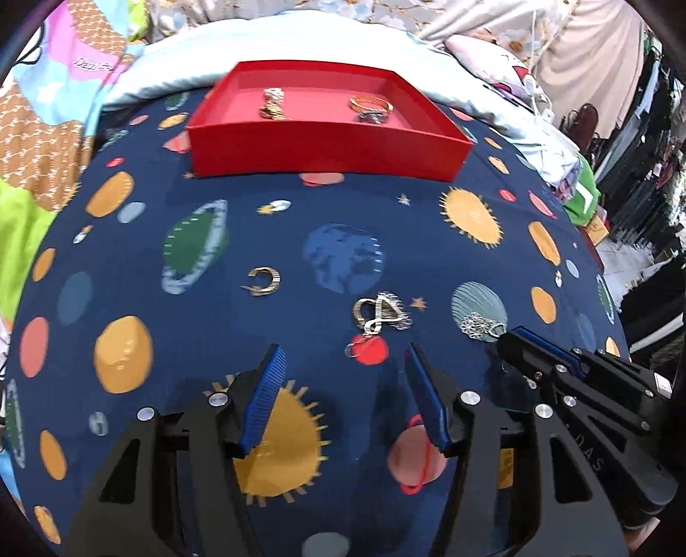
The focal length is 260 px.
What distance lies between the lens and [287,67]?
28.4cm

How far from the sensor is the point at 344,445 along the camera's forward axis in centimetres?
11.1

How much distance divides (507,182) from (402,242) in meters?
0.217

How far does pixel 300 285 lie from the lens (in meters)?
0.152

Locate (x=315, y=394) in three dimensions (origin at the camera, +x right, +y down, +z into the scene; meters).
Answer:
(-0.014, 0.058, 0.122)

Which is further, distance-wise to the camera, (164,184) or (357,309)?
(164,184)

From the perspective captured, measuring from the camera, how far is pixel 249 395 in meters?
0.079

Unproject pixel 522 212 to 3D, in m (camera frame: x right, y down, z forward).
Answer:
(0.204, -0.075, 0.245)

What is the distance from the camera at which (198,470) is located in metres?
0.044

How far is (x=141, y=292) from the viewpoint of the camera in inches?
5.05

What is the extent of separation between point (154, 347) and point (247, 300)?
0.205 ft

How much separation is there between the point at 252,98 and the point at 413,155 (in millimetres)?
241

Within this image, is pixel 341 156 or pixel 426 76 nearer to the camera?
pixel 341 156

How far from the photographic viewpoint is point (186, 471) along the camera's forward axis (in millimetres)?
86

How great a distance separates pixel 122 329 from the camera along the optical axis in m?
0.114

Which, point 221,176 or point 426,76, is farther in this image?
point 426,76

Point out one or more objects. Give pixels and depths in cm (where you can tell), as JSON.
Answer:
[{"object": "planet-print cloth", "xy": [240, 342], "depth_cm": 12.8}, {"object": "small hoop earring", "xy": [263, 282]}, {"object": "red tray", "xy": [325, 148], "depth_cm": 18.5}, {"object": "gold bangle", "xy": [370, 105]}, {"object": "silver pendant", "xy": [380, 312], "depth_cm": 15.1}, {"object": "flower earring", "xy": [478, 327], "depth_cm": 15.8}]

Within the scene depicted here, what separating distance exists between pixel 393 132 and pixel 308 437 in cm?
21.0
